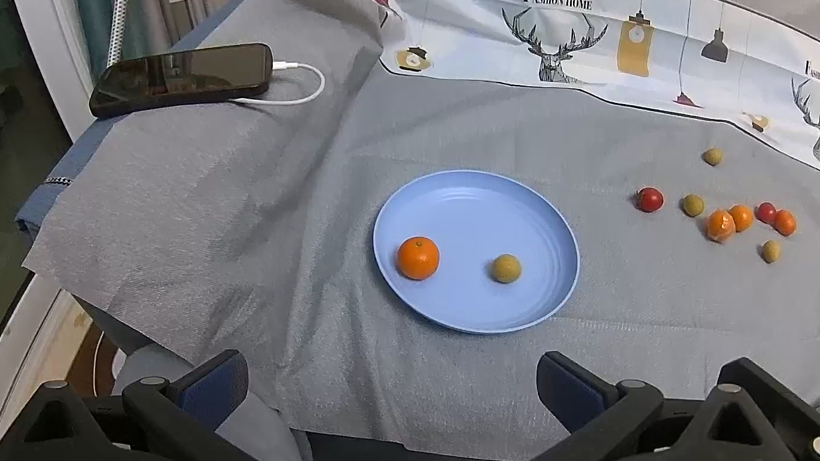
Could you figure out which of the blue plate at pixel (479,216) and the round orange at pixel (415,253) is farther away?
The blue plate is deeper.

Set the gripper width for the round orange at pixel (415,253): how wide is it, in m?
It's about 0.037 metres across.

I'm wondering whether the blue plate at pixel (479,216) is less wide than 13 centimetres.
No.

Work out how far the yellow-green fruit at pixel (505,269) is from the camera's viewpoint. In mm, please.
Maybe 397 millimetres.

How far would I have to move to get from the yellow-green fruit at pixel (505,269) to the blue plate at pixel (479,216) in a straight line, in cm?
The distance is about 7.9 centimetres.

